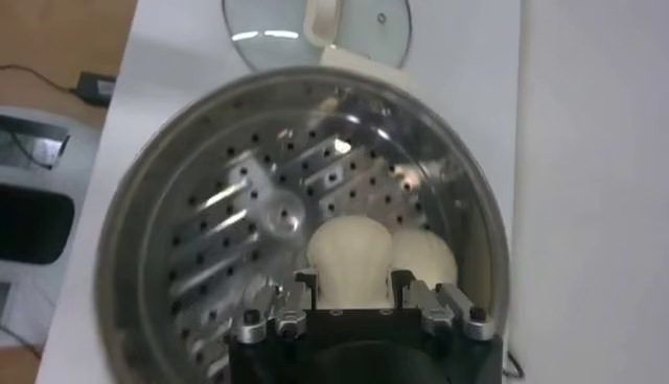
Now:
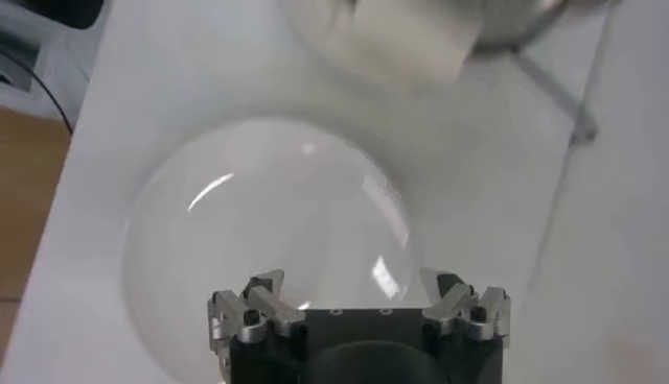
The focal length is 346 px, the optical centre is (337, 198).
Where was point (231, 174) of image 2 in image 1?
out of view
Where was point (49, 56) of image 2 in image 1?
[18, 296]
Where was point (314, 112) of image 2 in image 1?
out of view
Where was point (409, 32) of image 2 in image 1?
out of view
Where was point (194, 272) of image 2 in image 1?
out of view
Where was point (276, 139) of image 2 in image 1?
out of view
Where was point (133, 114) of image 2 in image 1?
out of view
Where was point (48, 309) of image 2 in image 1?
out of view
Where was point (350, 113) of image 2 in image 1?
out of view
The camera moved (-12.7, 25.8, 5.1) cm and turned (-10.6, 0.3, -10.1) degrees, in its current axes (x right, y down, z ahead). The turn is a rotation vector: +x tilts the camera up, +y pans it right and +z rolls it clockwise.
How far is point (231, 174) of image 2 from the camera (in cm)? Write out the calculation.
In image 1: out of view, so can't triangulate
Estimated depth ≈ 37.1 cm
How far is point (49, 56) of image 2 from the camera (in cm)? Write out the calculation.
In image 1: (18, 296)
Lens distortion: small
With the camera's turn undone = (18, 296) rotated by (10.6, -0.3, 10.1) degrees = (14, 174)
Shift in y = 174 - 56 = 118 px
Pixels from centre = 174 - 198 = -24 px
Depth = (focal length × move down - pixels from centre × move ahead) / shift = (346 × 25.8 - (-24) × 5.1) / 118 = (8926.8 - (-122.4)) / 118 = 9049.2 / 118 = 76.7 cm
